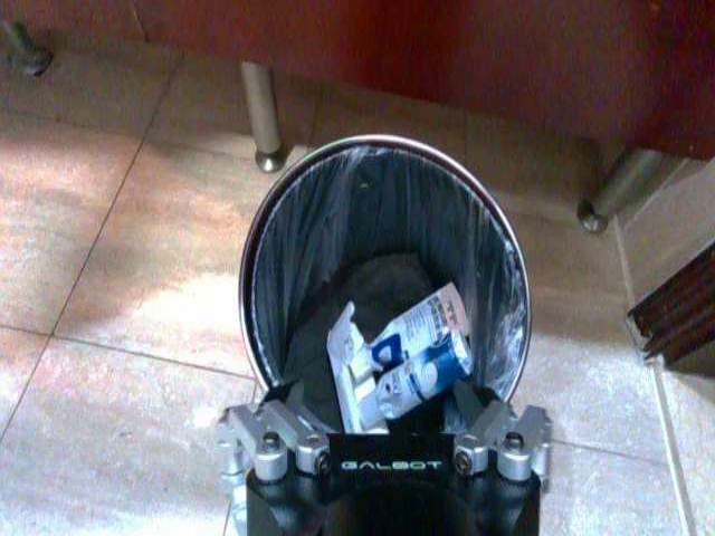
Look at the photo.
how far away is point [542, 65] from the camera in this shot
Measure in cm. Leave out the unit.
42.3

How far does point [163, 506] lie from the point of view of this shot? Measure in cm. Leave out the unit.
44.8

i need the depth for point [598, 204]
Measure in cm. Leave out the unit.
62.5

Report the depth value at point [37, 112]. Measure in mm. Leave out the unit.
669

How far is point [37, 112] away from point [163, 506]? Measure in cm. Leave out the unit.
60.8

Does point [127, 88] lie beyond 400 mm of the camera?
Yep.

